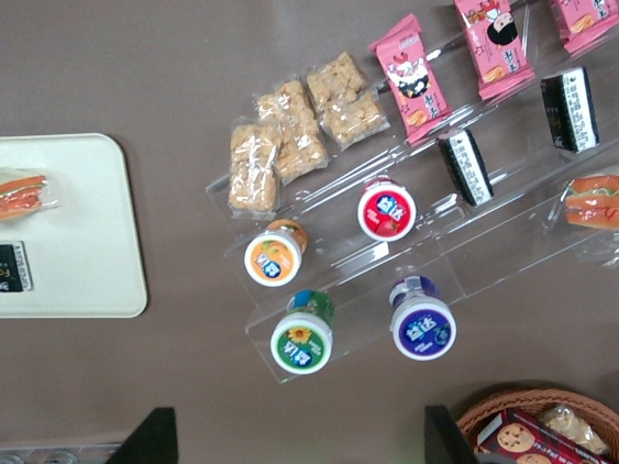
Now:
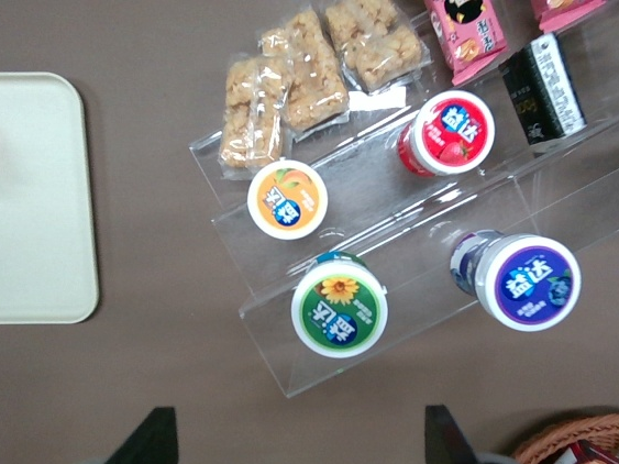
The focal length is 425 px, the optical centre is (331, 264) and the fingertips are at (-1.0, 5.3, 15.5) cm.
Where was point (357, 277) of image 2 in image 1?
[311, 327]
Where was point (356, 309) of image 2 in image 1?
[310, 346]
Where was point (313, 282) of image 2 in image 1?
[283, 329]
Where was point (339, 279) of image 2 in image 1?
[299, 329]
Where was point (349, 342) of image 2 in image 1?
[307, 365]
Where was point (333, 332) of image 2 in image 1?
[297, 359]
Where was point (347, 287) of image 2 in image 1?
[304, 333]
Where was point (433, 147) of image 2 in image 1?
[371, 225]
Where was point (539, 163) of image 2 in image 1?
[456, 226]
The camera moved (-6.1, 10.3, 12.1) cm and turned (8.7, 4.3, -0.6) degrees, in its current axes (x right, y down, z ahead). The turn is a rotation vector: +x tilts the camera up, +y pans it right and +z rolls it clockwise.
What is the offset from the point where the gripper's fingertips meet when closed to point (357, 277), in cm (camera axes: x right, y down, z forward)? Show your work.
Match in image 1: (311, 327)
Lens distortion: small
Without the rotation = (311, 327) rotated by (-8.7, -4.3, 0.6) degrees = (276, 395)
Disparity in y = 395 - 277 = 118 px
Pixels from centre = 395 - 264 = 131 px
Depth = (focal length * move down - pixels from centre * move ahead) / disparity = (425 * 10.3 - 131 * 12.1) / 118 = (4377.5 - 1585.1) / 118 = 2792.4 / 118 = 23.7 cm
Right of the camera = (x - centre x) * depth / focal length = (357 - 331) * 23.7 / 425 = 1.4 cm
Down from the camera = (y - centre y) * depth / focal length = (277 - 264) * 23.7 / 425 = 0.7 cm
Offset = (right, down, depth) - fingertips = (1.4, 0.7, 23.7) - (-1.0, 5.3, 15.5) = (2.4, -4.6, 8.2) cm
Would closing now pinch that exact spot? no
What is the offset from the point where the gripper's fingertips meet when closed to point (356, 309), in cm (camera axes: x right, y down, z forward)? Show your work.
Match in image 1: (310, 346)
Lens distortion: small
Without the rotation = (310, 346) rotated by (-8.7, -4.3, 0.6) degrees = (275, 416)
Disparity in y = 416 - 309 = 107 px
Pixels from centre = 416 - 264 = 152 px
Depth = (focal length * move down - pixels from centre * move ahead) / disparity = (425 * 10.3 - 152 * 12.1) / 107 = (4377.5 - 1839.2) / 107 = 2538.3 / 107 = 23.7 cm
Right of the camera = (x - centre x) * depth / focal length = (356 - 331) * 23.7 / 425 = 1.4 cm
Down from the camera = (y - centre y) * depth / focal length = (309 - 264) * 23.7 / 425 = 2.5 cm
Offset = (right, down, depth) - fingertips = (1.4, 2.5, 23.7) - (-1.0, 5.3, 15.5) = (2.4, -2.8, 8.2) cm
Would closing now pinch that exact spot? no
